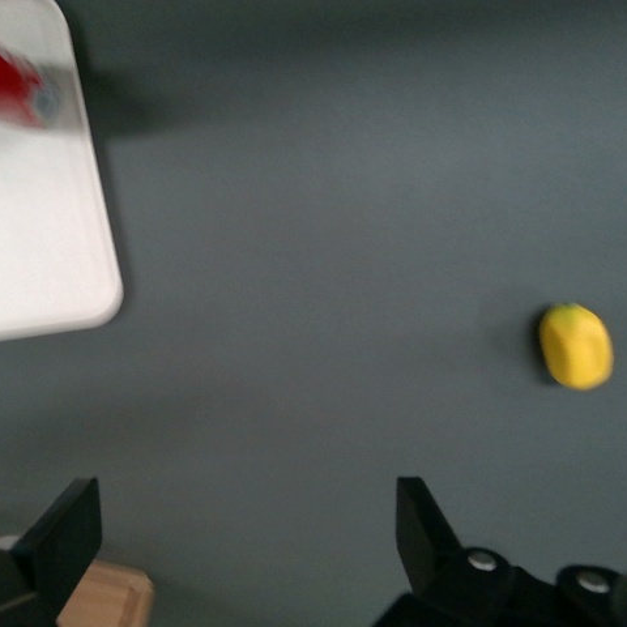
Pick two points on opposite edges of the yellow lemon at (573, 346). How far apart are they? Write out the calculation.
Real size ~ 8.4 cm
Endpoints: (556, 304), (592, 389)
Size in pixels = sqrt((592 - 556)**2 + (389 - 304)**2) = 92 px
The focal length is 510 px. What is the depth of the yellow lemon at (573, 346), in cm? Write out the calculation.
Distance = focal length * real size / size in pixels = 510 * 8.4 / 92 = 46.6 cm
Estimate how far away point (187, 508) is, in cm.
49.4
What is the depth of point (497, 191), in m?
0.441
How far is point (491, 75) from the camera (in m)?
0.416
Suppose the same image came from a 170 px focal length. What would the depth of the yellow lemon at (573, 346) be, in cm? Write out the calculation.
Distance = focal length * real size / size in pixels = 170 * 8.4 / 92 = 15.5 cm
